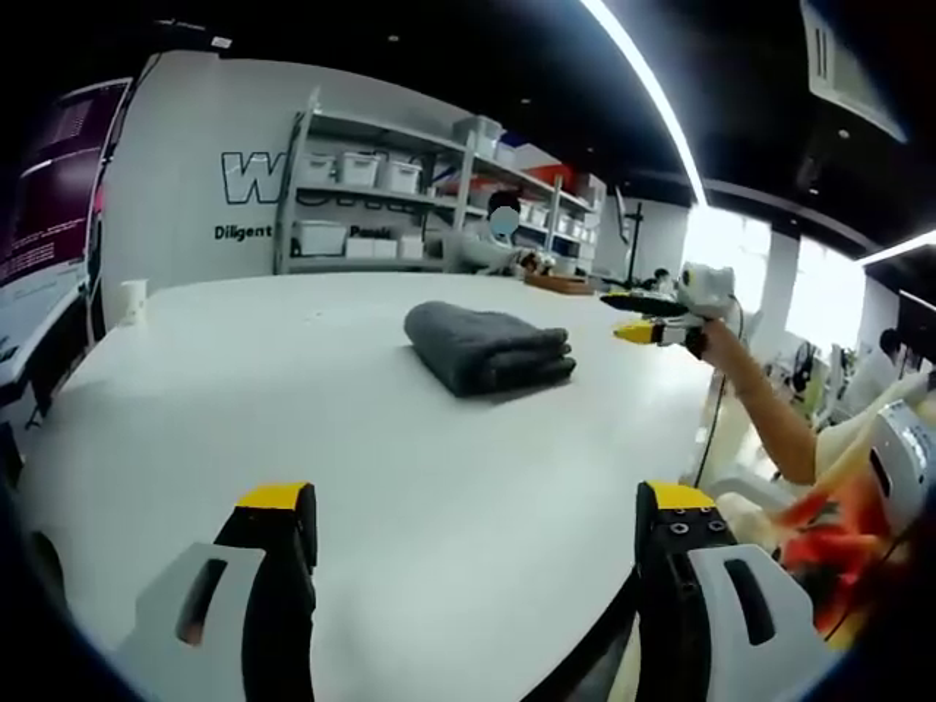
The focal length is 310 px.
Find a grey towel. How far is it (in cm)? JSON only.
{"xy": [478, 351], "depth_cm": 32.2}
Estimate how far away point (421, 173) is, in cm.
288.7
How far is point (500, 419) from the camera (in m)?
0.30
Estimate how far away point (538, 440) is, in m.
0.27
